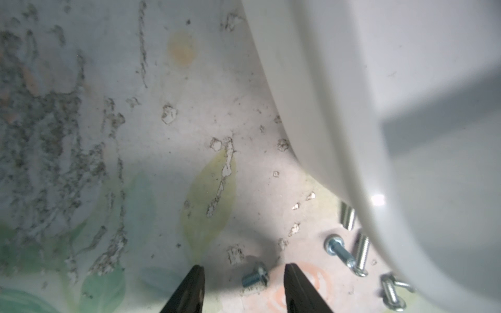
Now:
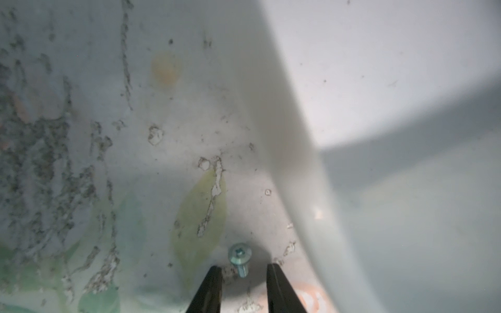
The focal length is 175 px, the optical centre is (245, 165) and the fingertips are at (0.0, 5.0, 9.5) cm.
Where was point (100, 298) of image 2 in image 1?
[105, 280]
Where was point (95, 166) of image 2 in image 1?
[106, 143]
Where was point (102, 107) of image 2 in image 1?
[116, 83]
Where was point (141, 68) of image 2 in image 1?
[157, 46]
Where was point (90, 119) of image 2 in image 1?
[104, 95]
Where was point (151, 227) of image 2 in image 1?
[160, 206]
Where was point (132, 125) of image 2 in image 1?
[146, 103]
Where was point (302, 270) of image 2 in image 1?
[306, 251]
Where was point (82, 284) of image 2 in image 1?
[87, 266]
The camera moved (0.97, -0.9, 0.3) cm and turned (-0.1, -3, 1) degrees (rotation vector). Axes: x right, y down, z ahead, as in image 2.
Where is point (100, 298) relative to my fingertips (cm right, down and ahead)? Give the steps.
In image 1: (105, 280)
Lens distortion: small
Without the rotation = (105, 280) rotated by (0.1, 3, -1) degrees = (121, 277)
Parallax in x = 121 - 100 = 21 px
Pixels from centre = 121 - 245 = -124 px
Depth = (focal length * move right - pixels from centre * move ahead) / parallax = (175 * 0.97 - (-124) * 0.3) / 21 = (169.75 - (-37.2)) / 21 = 206.95 / 21 = 9.9 cm
Right of the camera ~ -8.2 cm
Down from the camera ~ 7.0 cm
Offset = (right, down, depth) - fingertips = (-8.2, 7.0, 9.9) - (0.0, 5.0, 9.5) = (-8.2, 2.0, 0.4) cm
Would the fingertips close on that exact spot? no
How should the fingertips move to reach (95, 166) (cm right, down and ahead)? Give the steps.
In image 1: (106, 143)
Lens distortion: small
Without the rotation = (106, 143) rotated by (0.1, 3, -1) degrees = (120, 146)
Parallax in x = 120 - 95 = 25 px
Pixels from centre = 120 - 245 = -125 px
Depth = (focal length * move right - pixels from centre * move ahead) / parallax = (175 * 0.97 - (-125) * 0.3) / 25 = (169.75 - (-37.5)) / 25 = 207.25 / 25 = 8.3 cm
Right of the camera = (x - centre x) * depth / focal length = (95 - 245) * 8.3 / 175 = -7.1 cm
Down from the camera = (y - centre y) * depth / focal length = (166 - 165) * 8.3 / 175 = 0.0 cm
Offset = (right, down, depth) - fingertips = (-7.1, 0.0, 8.3) - (0.0, 5.0, 9.5) = (-7.1, -5.0, -1.2) cm
Would the fingertips close on that exact spot? no
